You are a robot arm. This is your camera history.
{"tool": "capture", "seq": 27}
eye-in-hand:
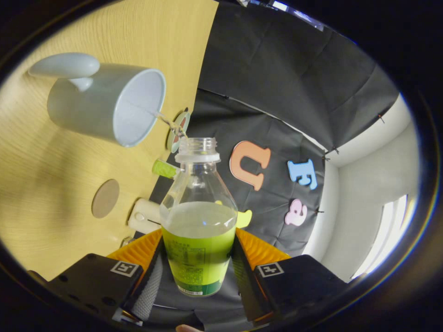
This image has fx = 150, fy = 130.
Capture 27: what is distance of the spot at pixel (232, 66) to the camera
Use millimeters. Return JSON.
{"estimate_mm": 677}
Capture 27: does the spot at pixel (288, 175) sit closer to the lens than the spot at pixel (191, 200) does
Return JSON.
{"estimate": false}
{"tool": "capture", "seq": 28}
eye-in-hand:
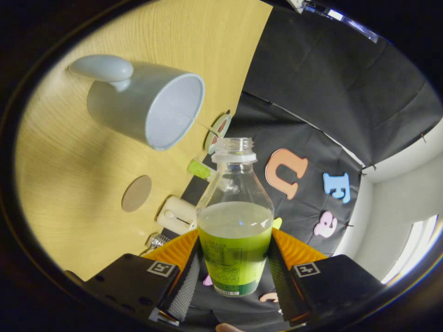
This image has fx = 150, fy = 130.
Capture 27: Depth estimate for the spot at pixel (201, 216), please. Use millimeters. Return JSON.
{"estimate_mm": 91}
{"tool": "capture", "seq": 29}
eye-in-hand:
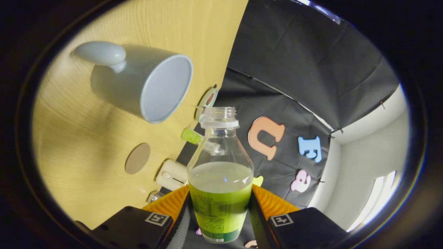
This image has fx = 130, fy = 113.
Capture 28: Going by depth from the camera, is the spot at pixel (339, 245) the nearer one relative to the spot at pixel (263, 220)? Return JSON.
{"estimate": false}
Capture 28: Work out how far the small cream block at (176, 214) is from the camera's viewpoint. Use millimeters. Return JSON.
{"estimate_mm": 477}
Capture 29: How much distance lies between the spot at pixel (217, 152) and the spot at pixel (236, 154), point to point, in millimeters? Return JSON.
{"estimate_mm": 16}
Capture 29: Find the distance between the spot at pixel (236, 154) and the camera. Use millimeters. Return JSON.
{"estimate_mm": 102}
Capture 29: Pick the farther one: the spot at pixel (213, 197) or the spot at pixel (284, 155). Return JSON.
{"estimate": "spot at pixel (284, 155)"}
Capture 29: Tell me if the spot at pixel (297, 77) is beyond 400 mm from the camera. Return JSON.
{"estimate": true}
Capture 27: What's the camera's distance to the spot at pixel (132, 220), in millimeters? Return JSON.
{"estimate_mm": 418}
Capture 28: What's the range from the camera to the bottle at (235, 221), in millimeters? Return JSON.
{"estimate_mm": 93}
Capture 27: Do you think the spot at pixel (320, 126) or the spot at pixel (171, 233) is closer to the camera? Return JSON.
{"estimate": "spot at pixel (171, 233)"}
